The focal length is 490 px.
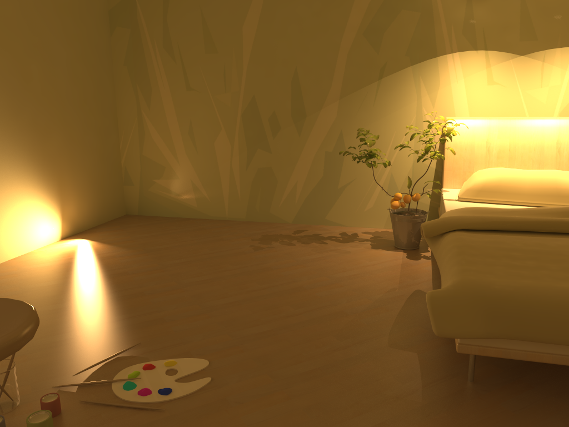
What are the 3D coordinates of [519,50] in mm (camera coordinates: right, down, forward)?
(1660, -1149, 3484)

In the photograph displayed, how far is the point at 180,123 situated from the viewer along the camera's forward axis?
429 cm

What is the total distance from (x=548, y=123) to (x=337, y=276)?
1914 millimetres

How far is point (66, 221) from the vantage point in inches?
152

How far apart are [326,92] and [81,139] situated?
2010 mm

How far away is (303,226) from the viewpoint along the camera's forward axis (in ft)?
13.6

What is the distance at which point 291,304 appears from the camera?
255 cm

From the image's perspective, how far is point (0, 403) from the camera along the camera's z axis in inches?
65.3

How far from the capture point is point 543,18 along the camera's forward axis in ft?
11.2

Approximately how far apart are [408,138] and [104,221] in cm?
268

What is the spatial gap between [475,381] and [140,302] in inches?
65.8

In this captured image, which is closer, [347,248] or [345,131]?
[347,248]

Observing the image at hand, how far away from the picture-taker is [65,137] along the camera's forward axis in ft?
12.5

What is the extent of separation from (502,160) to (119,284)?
2.71m

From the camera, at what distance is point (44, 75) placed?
3573 millimetres

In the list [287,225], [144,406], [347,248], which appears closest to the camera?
[144,406]

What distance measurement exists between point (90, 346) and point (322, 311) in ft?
3.56

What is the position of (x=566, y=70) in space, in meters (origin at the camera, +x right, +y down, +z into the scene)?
(1.97, -0.99, 3.44)

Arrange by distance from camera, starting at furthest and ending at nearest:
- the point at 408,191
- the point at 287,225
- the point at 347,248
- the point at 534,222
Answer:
1. the point at 287,225
2. the point at 408,191
3. the point at 347,248
4. the point at 534,222

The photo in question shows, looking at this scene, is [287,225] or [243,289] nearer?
[243,289]

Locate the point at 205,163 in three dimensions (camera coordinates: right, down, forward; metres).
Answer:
(-0.69, -0.44, 4.32)

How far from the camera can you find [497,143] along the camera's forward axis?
3.53m

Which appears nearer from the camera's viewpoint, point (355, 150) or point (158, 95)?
point (355, 150)
